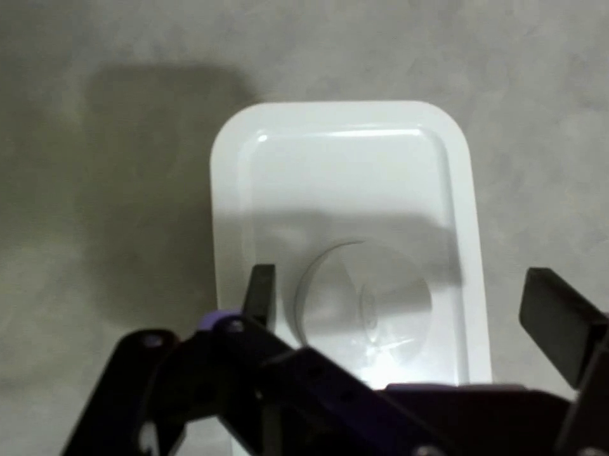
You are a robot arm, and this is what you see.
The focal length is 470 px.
Find the distance between the white lid seen at (x=348, y=171) and the camera.
A. 8.6 centimeters
B. 17.8 centimeters
C. 4.1 centimeters
D. 36.9 centimeters
B.
Check whether the surface at (x=604, y=82) lies at a greater depth than the surface at (x=366, y=135).
A. No
B. Yes
B.
ok so the surface at (x=356, y=117) and the surface at (x=451, y=48), which one is further away from the camera in this shot
A. the surface at (x=356, y=117)
B. the surface at (x=451, y=48)
B.
depth from camera for the surface at (x=283, y=348)
A. 5.8 centimeters
B. 19.2 centimeters
C. 10.5 centimeters
C.
I want to know how far the surface at (x=141, y=106) is from the camera.
A. 17.1 centimeters
B. 32.0 centimeters
C. 9.1 centimeters
B.
Give me the depth of the surface at (x=66, y=424).
A. 14.6 centimeters
B. 62.9 centimeters
C. 30.4 centimeters
C.
Please give distance of the white lid seen at (x=348, y=171) from the surface at (x=356, y=117).
A. 4.3 centimeters
B. 8.8 centimeters
C. 1.0 centimeters
D. 2.1 centimeters
D.
